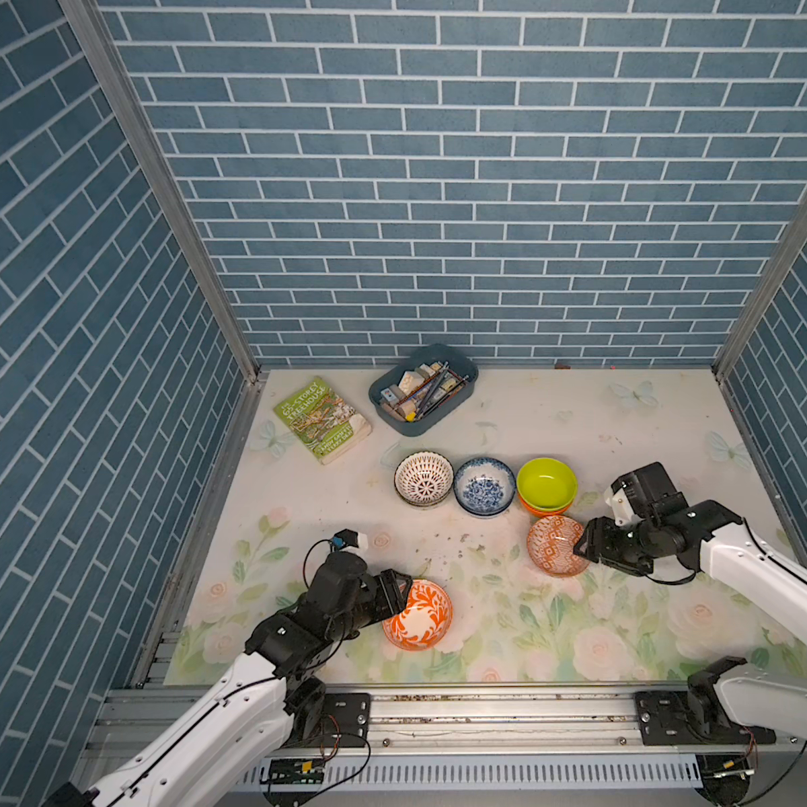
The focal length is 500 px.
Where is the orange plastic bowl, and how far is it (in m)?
(534, 510), 0.917 m
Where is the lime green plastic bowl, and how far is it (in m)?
(546, 485), 0.985 m
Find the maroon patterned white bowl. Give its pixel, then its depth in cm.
(422, 478), 99.5 cm
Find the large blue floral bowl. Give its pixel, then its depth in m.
(483, 486), 0.988 m
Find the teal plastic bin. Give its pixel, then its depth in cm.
(434, 387), 116.0 cm
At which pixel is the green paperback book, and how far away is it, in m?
(328, 428), 1.077 m
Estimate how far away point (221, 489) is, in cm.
103.5
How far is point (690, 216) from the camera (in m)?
0.969
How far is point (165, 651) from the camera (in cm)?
83.5
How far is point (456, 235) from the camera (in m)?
0.991
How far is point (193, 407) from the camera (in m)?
1.021
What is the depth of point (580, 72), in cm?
77.6
